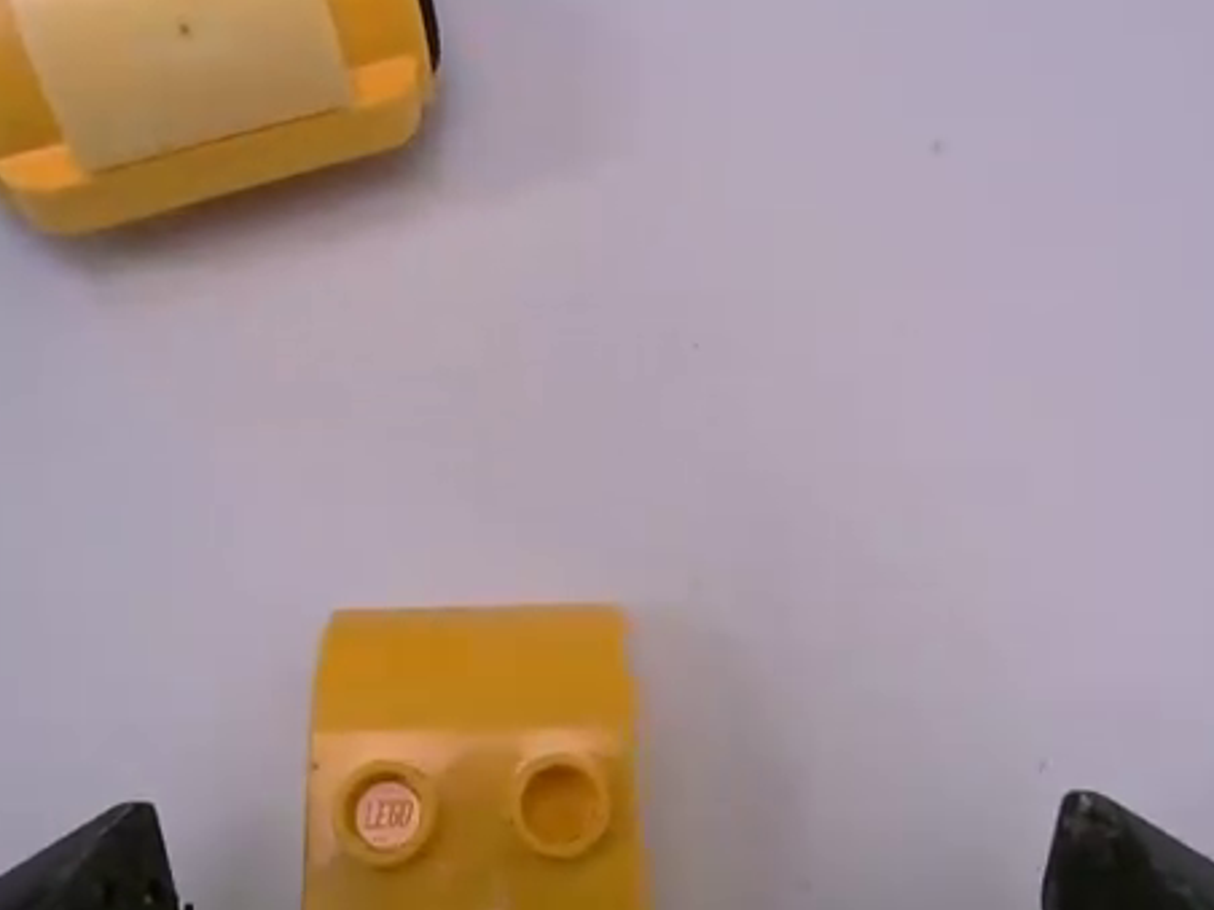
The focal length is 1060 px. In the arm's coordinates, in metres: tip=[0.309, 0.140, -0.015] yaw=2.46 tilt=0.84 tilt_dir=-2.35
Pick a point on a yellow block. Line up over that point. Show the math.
Yellow block: at (474, 879)
Where the gripper would land: (609, 861)
Gap right in the picture: about -0.012 m
Gap up in the picture: about -0.002 m
Picture right, in the arm's axes = (cos(yaw), sin(yaw)) = (cos(2.46), sin(2.46)) = (-0.777, 0.630)
Picture up, in the arm's axes = (-sin(yaw), cos(yaw)) = (-0.630, -0.777)
Move = gap right * picture right + gap up * picture up = -0.012 * (-0.777, 0.630) + (-0.002) * (-0.630, -0.777) = (0.011, -0.006) m
New position = tip + move = (0.309, 0.140) + (0.011, -0.006) = (0.320, 0.134) m
Length of the move = sqrt(0.011^2 + (-0.006)^2) = 0.013 m
Already lined up (within 0.02 m)? 0.013 < 0.02, so yes
